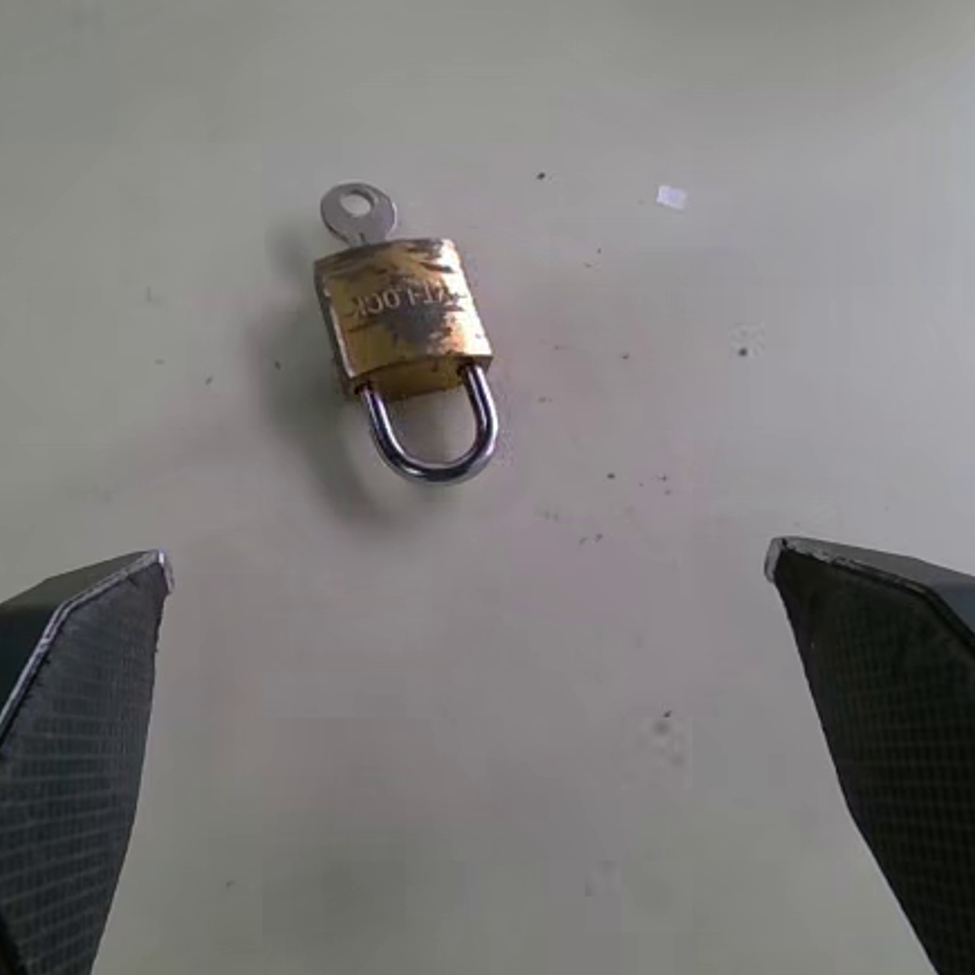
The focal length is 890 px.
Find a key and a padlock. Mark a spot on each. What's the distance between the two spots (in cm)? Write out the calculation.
Key: pixel (353, 214), depth ≈ 16.1 cm
Padlock: pixel (406, 321), depth ≈ 14.2 cm
Difference in the image plane ≈ 2.6 cm
Depth difference = 16.1 - 14.2 = 1.9 cm
Total distance = √(difference in the image plane² + depth difference²) = √(2.6² + 1.9²) = 3.2 cm
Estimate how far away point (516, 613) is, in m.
0.137
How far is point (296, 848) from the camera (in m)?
0.114
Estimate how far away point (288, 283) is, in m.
0.155
